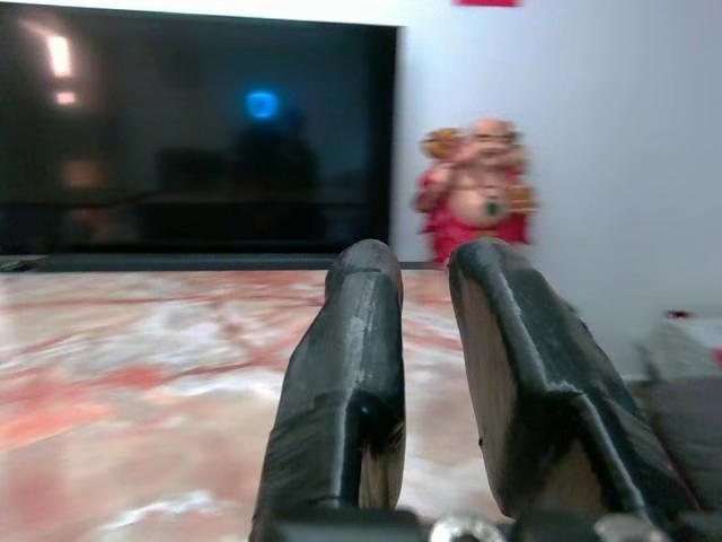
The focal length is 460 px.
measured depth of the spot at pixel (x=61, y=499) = 29.8 cm
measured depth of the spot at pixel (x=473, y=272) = 8.1 cm
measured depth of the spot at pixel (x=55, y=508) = 29.1 cm
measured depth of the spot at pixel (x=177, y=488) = 30.9 cm
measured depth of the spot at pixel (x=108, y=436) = 36.1 cm
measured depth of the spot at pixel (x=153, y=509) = 29.2 cm
